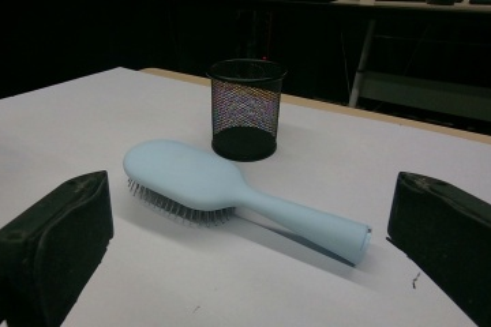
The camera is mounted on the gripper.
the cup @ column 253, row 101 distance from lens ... 12.2 inches
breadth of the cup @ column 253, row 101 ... 3.0 inches
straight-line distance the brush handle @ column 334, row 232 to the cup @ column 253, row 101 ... 6.2 inches
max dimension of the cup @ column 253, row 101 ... 5.0 inches
